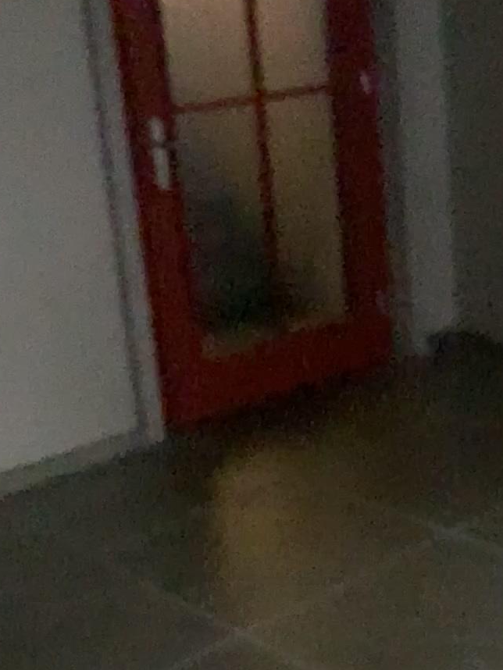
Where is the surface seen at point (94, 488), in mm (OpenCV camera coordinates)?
(-482, 477, 3941)

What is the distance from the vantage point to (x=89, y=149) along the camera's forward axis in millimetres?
4094

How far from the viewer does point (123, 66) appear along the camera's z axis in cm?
413

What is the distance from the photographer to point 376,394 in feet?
15.0

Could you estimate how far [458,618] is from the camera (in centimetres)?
291

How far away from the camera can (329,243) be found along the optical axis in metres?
5.00

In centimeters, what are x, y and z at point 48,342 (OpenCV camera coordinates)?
(-65, 2, 408)

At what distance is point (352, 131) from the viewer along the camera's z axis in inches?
190

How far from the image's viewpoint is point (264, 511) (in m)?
3.64

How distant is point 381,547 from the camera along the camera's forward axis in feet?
10.9

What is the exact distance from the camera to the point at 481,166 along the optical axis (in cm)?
493

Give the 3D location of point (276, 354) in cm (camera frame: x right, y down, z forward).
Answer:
(10, 7, 472)
